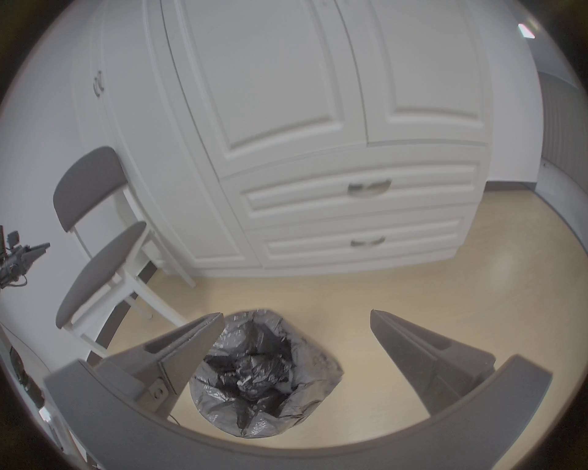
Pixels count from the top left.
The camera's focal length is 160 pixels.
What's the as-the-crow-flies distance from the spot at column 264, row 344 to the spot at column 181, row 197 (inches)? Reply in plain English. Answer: I'd say 20.3 in.
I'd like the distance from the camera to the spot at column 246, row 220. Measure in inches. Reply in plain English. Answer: 19.3 in or so.
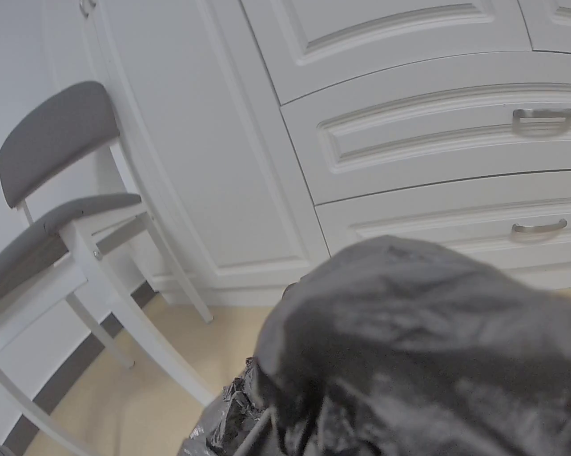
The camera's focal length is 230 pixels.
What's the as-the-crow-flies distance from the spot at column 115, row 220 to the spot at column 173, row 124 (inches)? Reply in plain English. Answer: I'd say 9.6 in.
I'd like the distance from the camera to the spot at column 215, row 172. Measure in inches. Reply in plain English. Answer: 19.0 in or so.
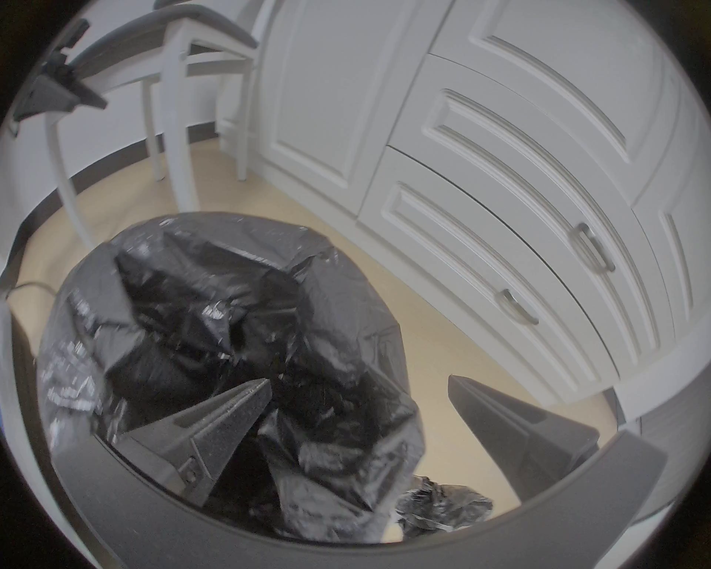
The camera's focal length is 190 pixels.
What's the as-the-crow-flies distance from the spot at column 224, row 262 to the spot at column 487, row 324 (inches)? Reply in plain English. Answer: I'd say 19.3 in.
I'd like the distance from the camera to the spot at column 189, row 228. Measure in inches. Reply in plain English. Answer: 4.0 in or so.
